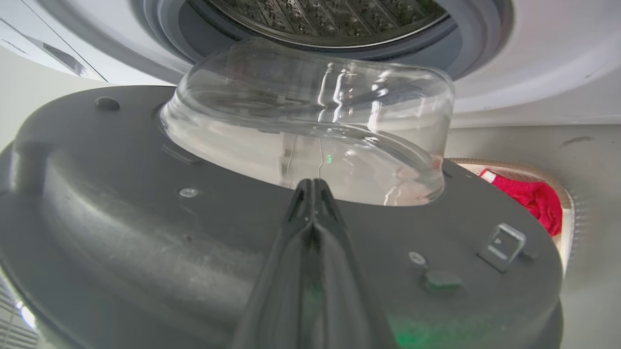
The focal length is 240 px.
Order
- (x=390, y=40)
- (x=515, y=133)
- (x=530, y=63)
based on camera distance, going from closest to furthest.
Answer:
(x=530, y=63)
(x=390, y=40)
(x=515, y=133)

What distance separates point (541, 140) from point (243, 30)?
1.940 ft

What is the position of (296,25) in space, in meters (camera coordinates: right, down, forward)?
(-0.020, -0.276, 0.445)

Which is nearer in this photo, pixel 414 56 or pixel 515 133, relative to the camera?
pixel 414 56

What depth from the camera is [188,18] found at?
273 mm

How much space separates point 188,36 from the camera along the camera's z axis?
27.5 cm

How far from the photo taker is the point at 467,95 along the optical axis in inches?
12.25

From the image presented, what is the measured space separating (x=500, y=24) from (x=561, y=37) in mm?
46

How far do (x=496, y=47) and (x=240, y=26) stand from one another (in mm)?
357

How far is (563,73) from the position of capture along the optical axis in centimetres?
19.9

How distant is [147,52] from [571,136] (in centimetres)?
69.8

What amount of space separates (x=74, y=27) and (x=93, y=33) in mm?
22

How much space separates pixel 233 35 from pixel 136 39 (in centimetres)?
15.1

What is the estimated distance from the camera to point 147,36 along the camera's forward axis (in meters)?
0.247

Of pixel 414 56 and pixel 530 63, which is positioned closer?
pixel 530 63

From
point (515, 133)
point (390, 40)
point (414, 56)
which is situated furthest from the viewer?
point (515, 133)

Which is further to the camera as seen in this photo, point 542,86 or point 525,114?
point 525,114

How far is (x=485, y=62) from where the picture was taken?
227 millimetres

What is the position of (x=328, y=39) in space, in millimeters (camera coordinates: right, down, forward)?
(40, -253, 452)

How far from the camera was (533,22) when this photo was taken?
0.512 ft

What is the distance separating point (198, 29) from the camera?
0.974 feet

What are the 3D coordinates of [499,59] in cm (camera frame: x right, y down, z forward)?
(17.9, -10.6, 21.6)

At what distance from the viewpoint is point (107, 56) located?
0.910 feet
